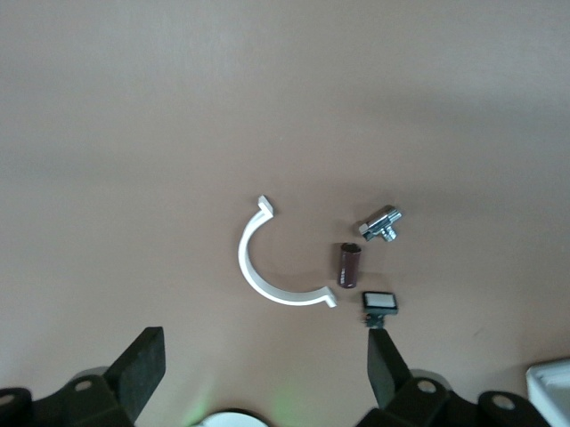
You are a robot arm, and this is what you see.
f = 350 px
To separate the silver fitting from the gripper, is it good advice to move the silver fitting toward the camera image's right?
Yes.
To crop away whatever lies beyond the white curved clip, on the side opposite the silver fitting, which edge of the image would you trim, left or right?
Left.
